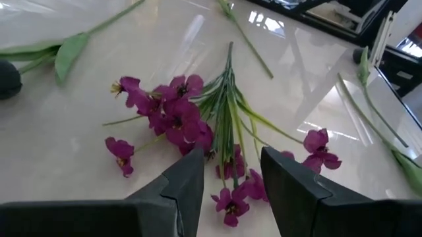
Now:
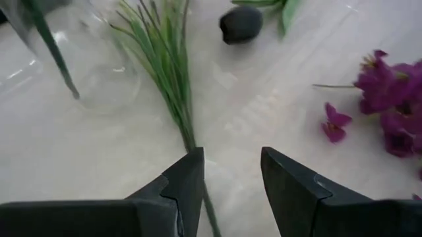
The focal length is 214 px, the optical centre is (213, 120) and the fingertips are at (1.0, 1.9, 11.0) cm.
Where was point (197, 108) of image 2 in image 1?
out of view
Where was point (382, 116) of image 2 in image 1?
[166, 134]
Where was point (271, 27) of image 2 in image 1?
[47, 79]
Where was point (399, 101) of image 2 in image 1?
[171, 117]
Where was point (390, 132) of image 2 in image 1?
[181, 146]
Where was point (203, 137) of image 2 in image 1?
out of view
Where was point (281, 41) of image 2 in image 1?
[63, 89]
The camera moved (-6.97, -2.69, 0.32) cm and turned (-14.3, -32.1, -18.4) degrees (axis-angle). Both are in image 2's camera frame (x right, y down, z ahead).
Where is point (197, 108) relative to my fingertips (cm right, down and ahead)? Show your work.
Same point in image 1: out of view, so can't triangulate
Estimated depth ≈ 19.1 cm
Right of the camera = (x - centre x) * depth / focal length = (197 - 213) * 19.1 / 214 = -1.4 cm
Down from the camera = (y - centre y) * depth / focal length = (108 - 120) * 19.1 / 214 = -1.1 cm
From the fingertips = (right, down, depth) - fingertips = (-1.4, -1.1, 19.1) - (1.0, 1.9, 11.0) = (-2.4, -3.0, 8.1) cm
If I closed now, would that point be between the fingertips? no
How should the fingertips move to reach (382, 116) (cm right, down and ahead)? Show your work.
Same point in image 1: (166, 134)
Lens distortion: small
With the camera's turn undone = (166, 134) rotated by (14.3, 32.1, 18.4) degrees = (296, 83)
Disparity in x = 296 - 382 = -86 px
Pixels from centre = 296 - 213 = 83 px
Depth = (focal length * move right - pixels from centre * move ahead) / disparity = (214 * (-6.97) - 83 * 0.32) / (-86) = (-1491.58 - 26.56) / (-86) = -1518.14 / (-86) = 17.7 cm
Right of the camera ≈ 14.2 cm
Down from the camera ≈ -0.4 cm
From the fingertips = (right, down, depth) - fingertips = (14.2, -0.4, 17.7) - (1.0, 1.9, 11.0) = (13.2, -2.3, 6.7) cm
If I closed now, would that point be between the fingertips? no
